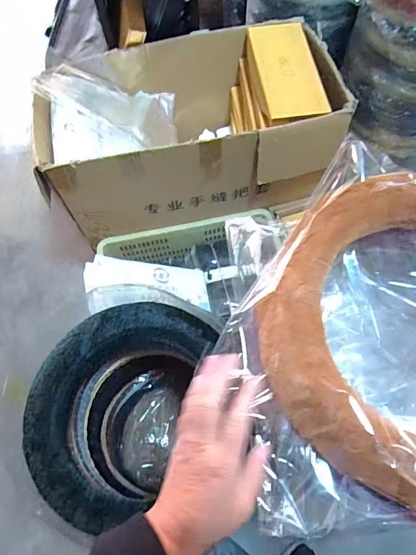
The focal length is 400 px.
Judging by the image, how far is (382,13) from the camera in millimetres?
929

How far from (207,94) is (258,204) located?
0.421m

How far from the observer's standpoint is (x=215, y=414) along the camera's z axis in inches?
13.54

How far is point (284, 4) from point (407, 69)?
0.418 m

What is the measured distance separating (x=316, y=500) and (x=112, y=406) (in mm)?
748

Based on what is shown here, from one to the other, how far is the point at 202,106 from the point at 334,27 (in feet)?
1.433

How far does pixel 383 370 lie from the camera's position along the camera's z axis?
24.34 inches

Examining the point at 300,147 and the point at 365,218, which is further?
the point at 300,147

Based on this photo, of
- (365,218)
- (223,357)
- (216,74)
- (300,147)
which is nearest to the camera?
(223,357)

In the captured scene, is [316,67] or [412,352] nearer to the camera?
[412,352]

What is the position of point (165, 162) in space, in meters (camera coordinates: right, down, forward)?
(-0.100, -0.270, 0.935)

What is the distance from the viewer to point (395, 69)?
98.2cm

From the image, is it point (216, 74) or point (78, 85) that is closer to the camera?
point (78, 85)

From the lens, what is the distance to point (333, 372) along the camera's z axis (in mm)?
384

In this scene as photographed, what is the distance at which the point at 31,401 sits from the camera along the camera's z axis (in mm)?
687

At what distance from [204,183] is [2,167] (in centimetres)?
100.0

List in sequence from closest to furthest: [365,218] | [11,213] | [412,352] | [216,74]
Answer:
[365,218]
[412,352]
[216,74]
[11,213]

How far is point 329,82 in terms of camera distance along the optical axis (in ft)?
3.177

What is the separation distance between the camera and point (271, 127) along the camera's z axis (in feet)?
2.997

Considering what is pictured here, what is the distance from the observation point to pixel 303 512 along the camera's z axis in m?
0.377

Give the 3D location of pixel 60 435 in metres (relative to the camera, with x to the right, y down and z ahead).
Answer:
(-0.254, 0.272, 0.687)

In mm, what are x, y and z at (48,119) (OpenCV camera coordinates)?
(-404, -401, 1012)

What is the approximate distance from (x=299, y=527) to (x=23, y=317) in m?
1.203
